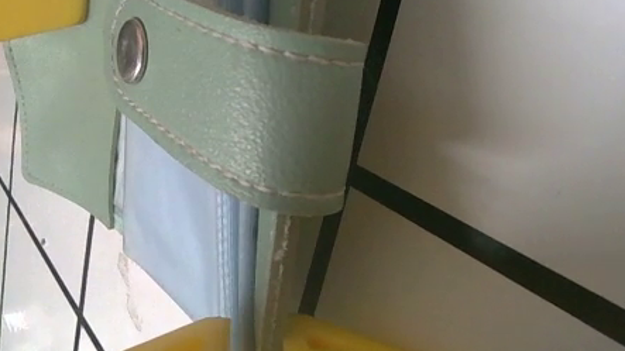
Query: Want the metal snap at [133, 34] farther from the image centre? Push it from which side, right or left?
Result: right
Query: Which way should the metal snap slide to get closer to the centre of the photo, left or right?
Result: right
